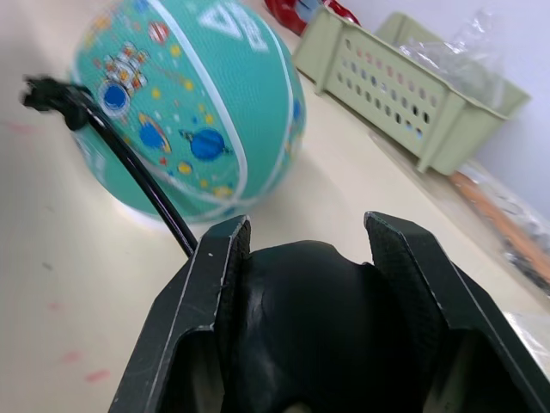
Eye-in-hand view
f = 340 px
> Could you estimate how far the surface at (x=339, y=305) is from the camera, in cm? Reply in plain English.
The estimated depth of the surface at (x=339, y=305) from the camera is 7.1 cm.
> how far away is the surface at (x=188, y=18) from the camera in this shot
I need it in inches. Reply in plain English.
Looking through the camera, the surface at (x=188, y=18) is about 7.4 in away.
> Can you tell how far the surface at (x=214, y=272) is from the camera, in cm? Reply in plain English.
From the lens, the surface at (x=214, y=272) is about 6.8 cm away.
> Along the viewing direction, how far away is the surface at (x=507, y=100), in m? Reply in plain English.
The surface at (x=507, y=100) has a depth from the camera of 0.533 m.
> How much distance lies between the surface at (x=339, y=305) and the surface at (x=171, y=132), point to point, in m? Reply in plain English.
The direct distance between the surface at (x=339, y=305) and the surface at (x=171, y=132) works out to 0.151 m.
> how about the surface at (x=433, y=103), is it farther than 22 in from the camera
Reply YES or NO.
NO
